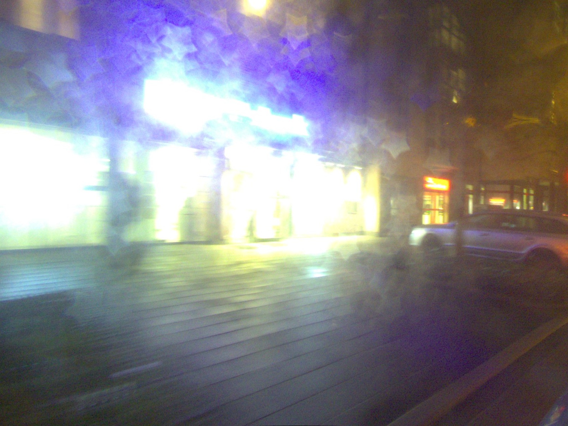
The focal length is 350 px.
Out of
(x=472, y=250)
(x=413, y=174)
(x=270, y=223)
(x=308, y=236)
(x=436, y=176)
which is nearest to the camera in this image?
(x=472, y=250)

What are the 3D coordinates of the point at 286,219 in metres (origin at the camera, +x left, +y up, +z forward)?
(-0.10, -0.25, 12.89)

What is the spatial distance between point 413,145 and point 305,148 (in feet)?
24.7

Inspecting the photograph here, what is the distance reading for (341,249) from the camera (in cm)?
1029

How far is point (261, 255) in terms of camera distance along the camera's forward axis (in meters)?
8.64

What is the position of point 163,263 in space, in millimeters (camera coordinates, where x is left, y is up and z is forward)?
(2489, -1018, 7448)

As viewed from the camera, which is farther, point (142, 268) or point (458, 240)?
point (458, 240)

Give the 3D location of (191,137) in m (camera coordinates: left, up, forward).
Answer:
(2.26, 1.79, 8.74)

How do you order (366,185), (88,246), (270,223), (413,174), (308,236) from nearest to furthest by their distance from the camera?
1. (88,246)
2. (270,223)
3. (308,236)
4. (366,185)
5. (413,174)

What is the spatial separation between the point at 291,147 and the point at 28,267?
707 cm

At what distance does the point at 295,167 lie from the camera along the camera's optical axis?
12.9m

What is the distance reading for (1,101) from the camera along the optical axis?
7966 millimetres

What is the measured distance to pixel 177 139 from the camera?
8945 mm

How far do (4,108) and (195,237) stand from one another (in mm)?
5296

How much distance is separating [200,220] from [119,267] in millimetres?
4894

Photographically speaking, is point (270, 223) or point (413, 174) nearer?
point (270, 223)

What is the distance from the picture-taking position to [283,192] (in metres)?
11.8

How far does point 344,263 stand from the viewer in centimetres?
826

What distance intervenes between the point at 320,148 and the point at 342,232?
4.17 meters

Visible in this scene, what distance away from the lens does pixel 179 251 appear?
891 cm

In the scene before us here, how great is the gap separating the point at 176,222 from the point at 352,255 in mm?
5744

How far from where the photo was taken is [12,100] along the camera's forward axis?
8.08 m
